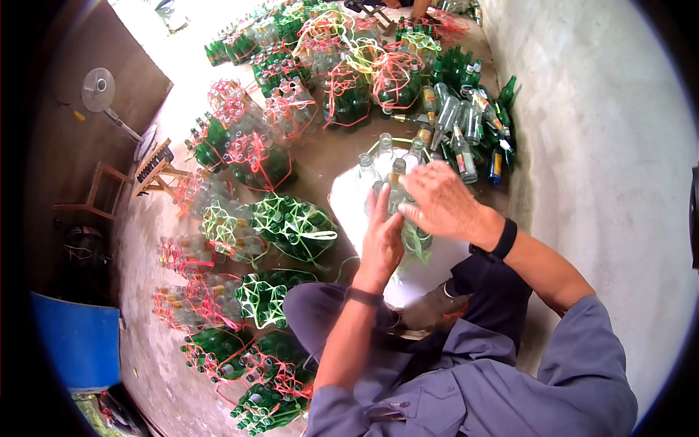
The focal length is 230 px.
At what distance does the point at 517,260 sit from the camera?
25.3 cm

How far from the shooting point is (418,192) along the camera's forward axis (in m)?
0.317

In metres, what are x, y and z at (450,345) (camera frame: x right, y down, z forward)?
(0.182, 0.269, 0.399)

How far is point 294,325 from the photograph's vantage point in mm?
384

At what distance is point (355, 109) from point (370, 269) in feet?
2.512

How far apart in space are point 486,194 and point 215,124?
1.410 metres

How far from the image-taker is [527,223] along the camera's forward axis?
68.2 centimetres

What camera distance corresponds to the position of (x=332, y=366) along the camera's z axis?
1.051 ft

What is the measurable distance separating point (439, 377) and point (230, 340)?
0.803 metres

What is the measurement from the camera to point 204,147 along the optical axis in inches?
34.57

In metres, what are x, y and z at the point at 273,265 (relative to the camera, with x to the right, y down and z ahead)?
(-0.370, 0.190, 0.850)

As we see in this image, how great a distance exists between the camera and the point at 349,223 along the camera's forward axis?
26.91 inches

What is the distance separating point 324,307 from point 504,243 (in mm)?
334

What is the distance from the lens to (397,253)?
1.259 feet

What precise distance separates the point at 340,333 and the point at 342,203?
436mm

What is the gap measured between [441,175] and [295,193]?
76.8cm

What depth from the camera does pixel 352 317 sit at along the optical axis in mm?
357

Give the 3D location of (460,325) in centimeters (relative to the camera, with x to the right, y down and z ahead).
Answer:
(19.7, 22.0, 39.4)
